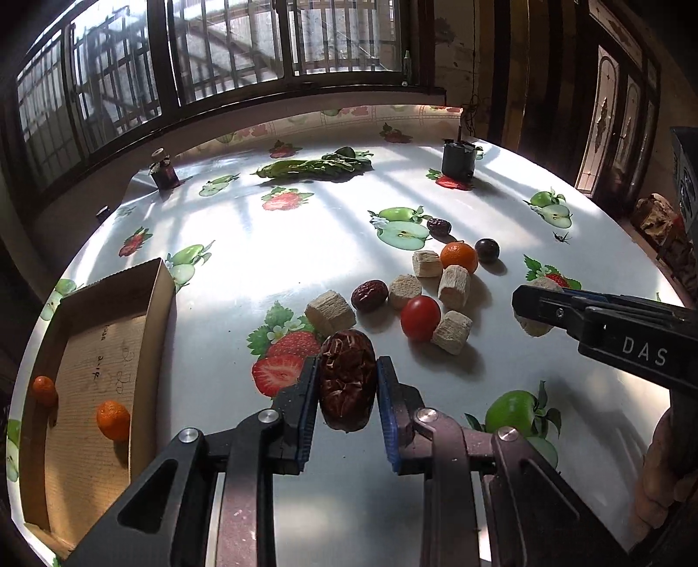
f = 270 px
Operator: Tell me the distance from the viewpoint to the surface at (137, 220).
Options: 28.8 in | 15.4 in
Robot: 15.4 in
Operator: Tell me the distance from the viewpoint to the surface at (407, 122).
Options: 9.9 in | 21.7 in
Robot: 21.7 in
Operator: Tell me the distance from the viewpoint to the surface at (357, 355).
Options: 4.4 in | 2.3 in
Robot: 4.4 in
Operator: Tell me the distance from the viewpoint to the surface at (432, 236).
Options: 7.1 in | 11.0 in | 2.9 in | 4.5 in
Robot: 11.0 in
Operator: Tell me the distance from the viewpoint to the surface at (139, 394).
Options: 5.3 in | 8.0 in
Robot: 5.3 in
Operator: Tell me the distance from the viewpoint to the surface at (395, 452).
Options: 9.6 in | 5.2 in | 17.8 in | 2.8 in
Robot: 2.8 in
